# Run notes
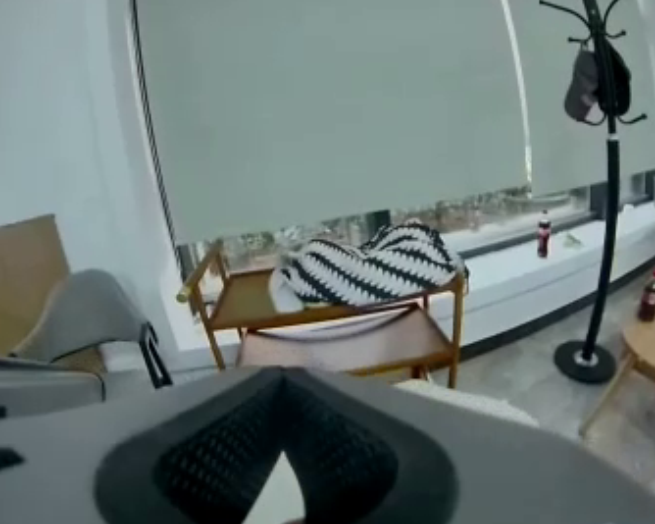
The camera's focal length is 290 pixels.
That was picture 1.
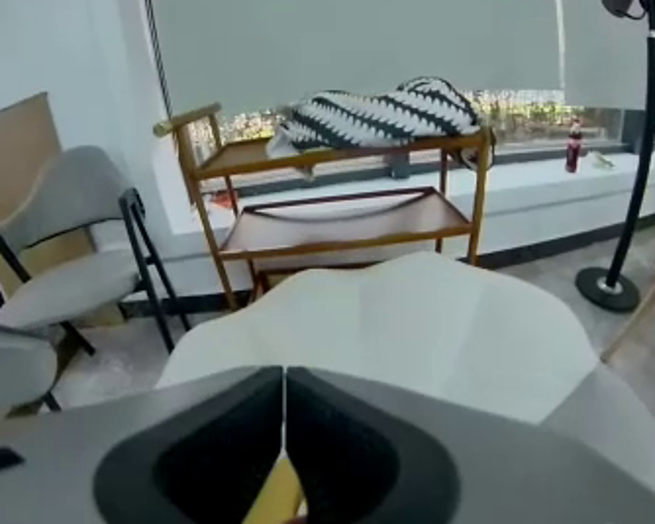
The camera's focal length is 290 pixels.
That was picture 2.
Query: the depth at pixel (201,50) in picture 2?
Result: 84.0 cm or so.
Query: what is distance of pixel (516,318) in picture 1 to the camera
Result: 139.3 cm.
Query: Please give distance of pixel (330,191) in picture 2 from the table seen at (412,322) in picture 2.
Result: I get 76.7 cm.
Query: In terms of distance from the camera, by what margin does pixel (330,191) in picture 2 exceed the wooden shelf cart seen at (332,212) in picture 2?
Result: Around 33.9 cm, I think.
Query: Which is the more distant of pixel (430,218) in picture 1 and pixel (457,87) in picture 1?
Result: Pixel (430,218) in picture 1, I'd say.
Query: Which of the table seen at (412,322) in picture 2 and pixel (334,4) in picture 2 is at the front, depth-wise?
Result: Going with the table seen at (412,322) in picture 2.
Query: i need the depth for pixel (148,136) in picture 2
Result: About 81.8 cm.
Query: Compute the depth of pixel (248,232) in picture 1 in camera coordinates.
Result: About 117.6 cm.
